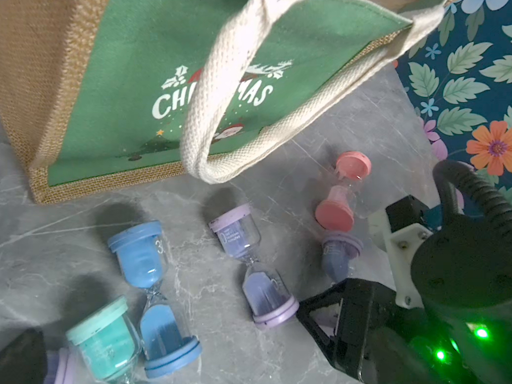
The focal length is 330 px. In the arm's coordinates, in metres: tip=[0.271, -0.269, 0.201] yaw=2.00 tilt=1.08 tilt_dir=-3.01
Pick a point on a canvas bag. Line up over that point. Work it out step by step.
Canvas bag: pixel (166, 37)
Where the gripper would land: (98, 356)
Gap right in the picture ≈ -0.019 m (measured parallel to the ground, though from here the point appears right of the landing spot)
Gap up in the picture ≈ 0.120 m
Picture right, in the arm's axes = (cos(yaw), sin(yaw)) = (cos(2.00), sin(2.00)) = (-0.416, 0.909)
Picture up, in the arm's axes = (-sin(yaw), cos(yaw)) = (-0.909, -0.416)
Move = gap right · picture right + gap up · picture up = -0.019 · (-0.416, 0.909) + 0.120 · (-0.909, -0.416) = (-0.101, -0.067) m
Goal = tip + move = (0.271, -0.269) + (-0.101, -0.067) = (0.170, -0.336) m
Distance to move = √((-0.101)² + (-0.067)²) = 0.121 m
Lined up before the move (within 0.02 m)? 0.121 ≥ 0.02, so no
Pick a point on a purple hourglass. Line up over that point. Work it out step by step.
Purple hourglass: pixel (339, 255)
Where the gripper would land: (98, 356)
Gap right in the picture ≈ 0.256 m
Gap up in the picture ≈ 0.095 m
Picture right, in the arm's axes = (cos(yaw), sin(yaw)) = (cos(2.00), sin(2.00)) = (-0.416, 0.909)
Picture up, in the arm's axes = (-sin(yaw), cos(yaw)) = (-0.909, -0.416)
Move = gap right · picture right + gap up · picture up = 0.256 · (-0.416, 0.909) + 0.095 · (-0.909, -0.416) = (-0.193, 0.193) m
Goal = tip + move = (0.271, -0.269) + (-0.193, 0.193) = (0.078, -0.076) m
Distance to move = √((-0.193)² + 0.193²) = 0.273 m
Lined up before the move (within 0.02 m)? 0.273 ≥ 0.02, so no
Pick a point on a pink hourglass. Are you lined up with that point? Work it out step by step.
Pink hourglass: pixel (336, 211)
Where the gripper would land: (98, 356)
Gap right in the picture ≈ 0.242 m
Gap up in the picture ≈ 0.137 m
Picture right, in the arm's axes = (cos(yaw), sin(yaw)) = (cos(2.00), sin(2.00)) = (-0.416, 0.909)
Picture up, in the arm's axes = (-sin(yaw), cos(yaw)) = (-0.909, -0.416)
Move = gap right · picture right + gap up · picture up = 0.242 · (-0.416, 0.909) + 0.137 · (-0.909, -0.416) = (-0.225, 0.163) m
Goal = tip + move = (0.271, -0.269) + (-0.225, 0.163) = (0.046, -0.106) m
Distance to move = √((-0.225)² + 0.163²) = 0.278 m
Lined up (within 0.02 m)? 0.278 ≥ 0.02, so no
